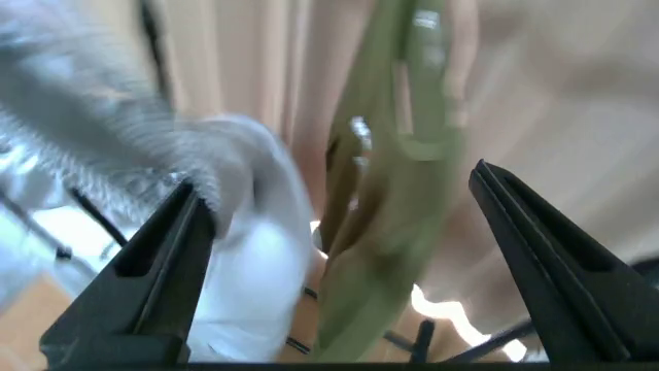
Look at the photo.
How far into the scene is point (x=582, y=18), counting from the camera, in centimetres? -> About 41.0 centimetres from the camera.
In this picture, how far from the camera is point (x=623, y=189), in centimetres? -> It's roughly 55.5 centimetres from the lens.
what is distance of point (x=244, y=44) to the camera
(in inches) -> Close to 25.9 inches.
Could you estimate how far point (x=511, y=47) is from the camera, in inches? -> Point (x=511, y=47) sits about 18.6 inches away.
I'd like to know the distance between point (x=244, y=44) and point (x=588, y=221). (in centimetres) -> About 74.7 centimetres, straight-line.
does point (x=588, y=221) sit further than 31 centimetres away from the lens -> Yes
